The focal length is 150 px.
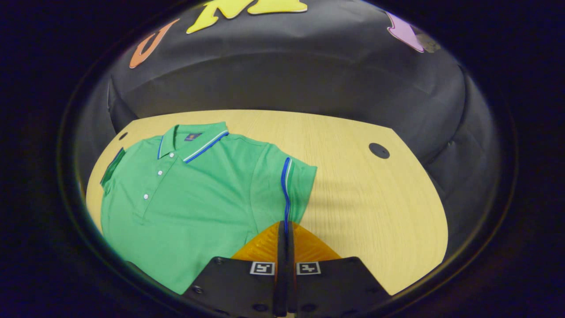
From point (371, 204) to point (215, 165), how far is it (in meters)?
0.24

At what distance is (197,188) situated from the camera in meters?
0.16

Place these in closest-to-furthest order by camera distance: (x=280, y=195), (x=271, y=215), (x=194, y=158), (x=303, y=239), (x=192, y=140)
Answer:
1. (x=303, y=239)
2. (x=271, y=215)
3. (x=280, y=195)
4. (x=194, y=158)
5. (x=192, y=140)

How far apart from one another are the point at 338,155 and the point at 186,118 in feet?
1.40

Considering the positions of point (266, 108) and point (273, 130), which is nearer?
point (273, 130)

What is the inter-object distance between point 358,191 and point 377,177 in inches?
2.22

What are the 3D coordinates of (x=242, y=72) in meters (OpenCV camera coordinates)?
(-0.105, -0.265, 0.283)

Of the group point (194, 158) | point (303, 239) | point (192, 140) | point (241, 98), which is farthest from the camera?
point (241, 98)

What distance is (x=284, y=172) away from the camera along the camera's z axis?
0.670 feet

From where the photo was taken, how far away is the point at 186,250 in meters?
0.10

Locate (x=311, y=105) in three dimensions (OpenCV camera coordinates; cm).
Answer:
(7.8, -18.0, 35.9)

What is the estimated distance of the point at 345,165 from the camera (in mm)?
217

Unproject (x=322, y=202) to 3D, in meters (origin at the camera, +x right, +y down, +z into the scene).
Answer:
(0.049, 0.056, 0.164)

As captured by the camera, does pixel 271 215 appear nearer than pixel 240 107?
Yes

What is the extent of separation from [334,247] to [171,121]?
52.8cm

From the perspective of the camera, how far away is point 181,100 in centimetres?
33.8

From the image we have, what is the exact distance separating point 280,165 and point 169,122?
1.322 feet

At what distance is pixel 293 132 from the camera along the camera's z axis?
28.6cm

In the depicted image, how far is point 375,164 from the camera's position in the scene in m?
0.22

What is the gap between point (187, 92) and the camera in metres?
0.32

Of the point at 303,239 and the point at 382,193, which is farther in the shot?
the point at 382,193

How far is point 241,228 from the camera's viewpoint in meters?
0.14

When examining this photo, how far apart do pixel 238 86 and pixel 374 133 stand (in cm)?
39.3
